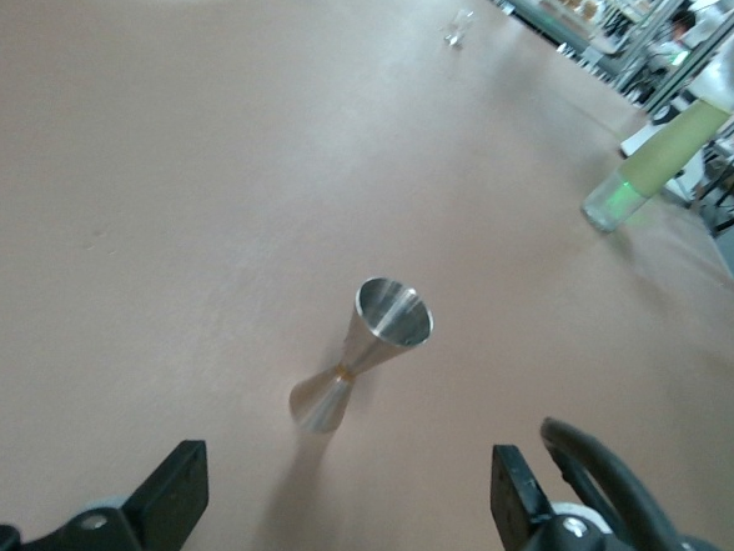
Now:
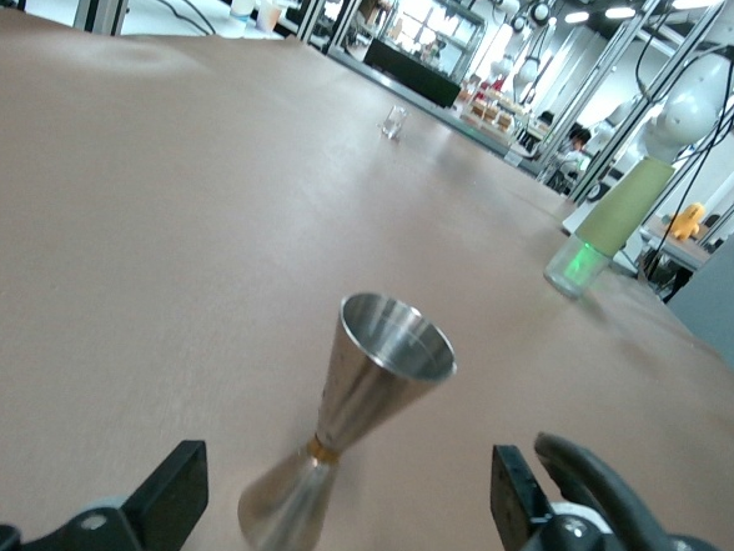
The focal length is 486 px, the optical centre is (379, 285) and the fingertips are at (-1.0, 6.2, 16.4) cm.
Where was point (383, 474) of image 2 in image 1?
[392, 383]
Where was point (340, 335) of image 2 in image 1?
[354, 311]
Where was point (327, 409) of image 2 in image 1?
[347, 350]
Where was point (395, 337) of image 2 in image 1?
[395, 309]
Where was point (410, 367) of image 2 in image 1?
[401, 332]
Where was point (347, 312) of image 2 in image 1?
[362, 292]
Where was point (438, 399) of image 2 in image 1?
[447, 328]
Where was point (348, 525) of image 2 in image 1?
[362, 416]
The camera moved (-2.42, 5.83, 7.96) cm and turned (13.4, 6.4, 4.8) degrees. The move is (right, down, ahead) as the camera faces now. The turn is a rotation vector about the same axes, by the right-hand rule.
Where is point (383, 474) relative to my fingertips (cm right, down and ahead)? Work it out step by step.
In image 1: (392, 383)
Lens distortion: small
With the camera's turn undone = (392, 383) rotated by (-13.4, -6.4, -4.8) degrees = (350, 511)
Parallax in y = 511 - 474 = 37 px
Pixels from centre = 511 - 285 = 226 px
Depth = (focal length * move down - pixels from centre * move ahead) / parallax = (486 * 5.83 - 226 * 7.96) / 37 = (2833.38 - 1798.96) / 37 = 1034.42 / 37 = 28.0 cm
Right of the camera = (x - centre x) * depth / focal length = (383 - 379) * 28.0 / 486 = 0.2 cm
Down from the camera = (y - centre y) * depth / focal length = (474 - 285) * 28.0 / 486 = 10.9 cm
Offset = (right, down, depth) - fingertips = (0.2, 10.9, 28.0) - (-1.0, 6.2, 16.4) = (1.2, 4.7, 11.6) cm
Is that point where the fingertips would close? no
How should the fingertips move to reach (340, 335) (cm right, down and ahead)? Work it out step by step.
In image 1: (354, 311)
Lens distortion: small
With the camera's turn undone = (354, 311) rotated by (-13.4, -6.4, -4.8) degrees = (304, 434)
Parallax in y = 434 - 335 = 99 px
Pixels from centre = 434 - 285 = 149 px
Depth = (focal length * move down - pixels from centre * move ahead) / parallax = (486 * 5.83 - 149 * 7.96) / 99 = (2833.38 - 1186.04) / 99 = 1647.34 / 99 = 16.6 cm
Right of the camera = (x - centre x) * depth / focal length = (340 - 379) * 16.6 / 486 = -1.3 cm
Down from the camera = (y - centre y) * depth / focal length = (335 - 285) * 16.6 / 486 = 1.7 cm
Offset = (right, down, depth) - fingertips = (-1.3, 1.7, 16.6) - (-1.0, 6.2, 16.4) = (-0.3, -4.5, 0.2) cm
Is that point where the fingertips would close? no
